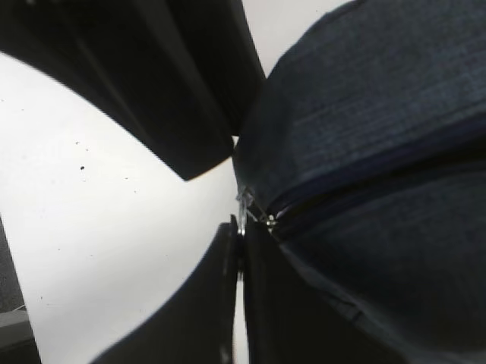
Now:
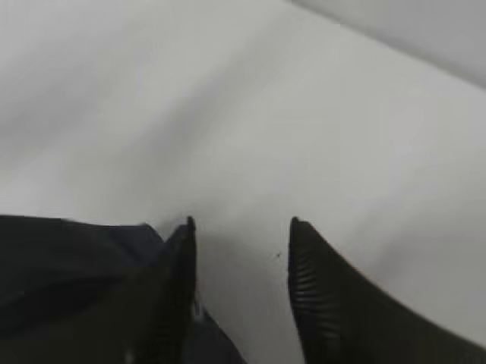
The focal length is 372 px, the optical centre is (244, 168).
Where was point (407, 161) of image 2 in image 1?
out of view
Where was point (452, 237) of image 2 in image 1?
out of view
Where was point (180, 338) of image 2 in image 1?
on the gripper
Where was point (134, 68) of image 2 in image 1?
out of view
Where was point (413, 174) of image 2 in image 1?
out of view
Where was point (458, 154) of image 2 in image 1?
out of view
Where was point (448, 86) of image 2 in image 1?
out of view
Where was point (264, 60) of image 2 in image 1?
out of view
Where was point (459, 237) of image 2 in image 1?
out of view
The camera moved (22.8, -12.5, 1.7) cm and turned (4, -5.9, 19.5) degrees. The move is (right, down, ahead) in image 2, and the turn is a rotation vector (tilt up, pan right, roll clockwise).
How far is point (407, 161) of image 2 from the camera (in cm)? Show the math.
Same point in image 1: out of view, so can't triangulate
Depth by eye ≈ 26.5 cm
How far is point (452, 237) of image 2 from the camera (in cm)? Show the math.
Same point in image 1: out of view, so can't triangulate
Depth by eye ≈ 23.5 cm
